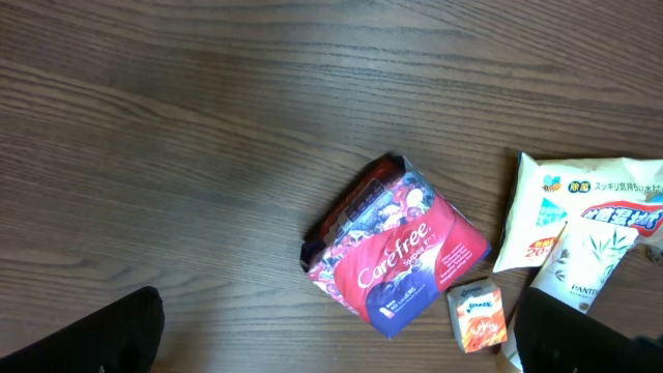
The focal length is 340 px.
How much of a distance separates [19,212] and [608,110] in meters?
0.554

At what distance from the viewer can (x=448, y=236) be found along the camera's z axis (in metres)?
0.283

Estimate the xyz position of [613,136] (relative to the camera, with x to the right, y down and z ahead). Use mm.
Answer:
(283, -52, 335)

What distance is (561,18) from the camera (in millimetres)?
290

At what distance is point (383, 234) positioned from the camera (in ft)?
0.899

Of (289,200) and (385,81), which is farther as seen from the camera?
(289,200)

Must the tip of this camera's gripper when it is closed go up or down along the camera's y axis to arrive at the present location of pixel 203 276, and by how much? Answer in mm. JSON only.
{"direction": "down", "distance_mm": 55}

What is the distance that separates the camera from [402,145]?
312mm

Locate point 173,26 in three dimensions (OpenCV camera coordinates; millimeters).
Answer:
(-123, -124, 257)

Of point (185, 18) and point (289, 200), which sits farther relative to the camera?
point (289, 200)

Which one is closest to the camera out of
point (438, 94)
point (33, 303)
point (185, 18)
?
point (185, 18)

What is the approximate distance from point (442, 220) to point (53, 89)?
1.077 ft

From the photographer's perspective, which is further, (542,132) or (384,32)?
(542,132)

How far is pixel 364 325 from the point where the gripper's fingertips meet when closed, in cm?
31.2

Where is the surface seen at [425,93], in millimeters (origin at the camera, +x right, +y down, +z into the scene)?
(82, -83, 298)

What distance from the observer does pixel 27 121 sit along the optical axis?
26.8 cm

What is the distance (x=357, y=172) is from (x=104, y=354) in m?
0.263

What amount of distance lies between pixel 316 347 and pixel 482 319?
18.6 cm

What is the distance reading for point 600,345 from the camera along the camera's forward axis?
0.063 meters

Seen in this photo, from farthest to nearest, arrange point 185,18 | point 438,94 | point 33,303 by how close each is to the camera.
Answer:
1. point 33,303
2. point 438,94
3. point 185,18

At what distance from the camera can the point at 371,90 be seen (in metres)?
0.292

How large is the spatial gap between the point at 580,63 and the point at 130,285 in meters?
0.477

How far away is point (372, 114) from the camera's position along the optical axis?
11.78 inches

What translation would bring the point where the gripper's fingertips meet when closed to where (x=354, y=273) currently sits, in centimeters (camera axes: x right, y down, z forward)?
(1.9, 3.8, 18.8)

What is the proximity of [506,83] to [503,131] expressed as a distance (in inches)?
1.73

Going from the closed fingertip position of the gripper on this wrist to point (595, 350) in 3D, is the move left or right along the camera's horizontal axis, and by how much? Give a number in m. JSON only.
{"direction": "right", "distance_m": 0.051}

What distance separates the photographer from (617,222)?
0.324 metres
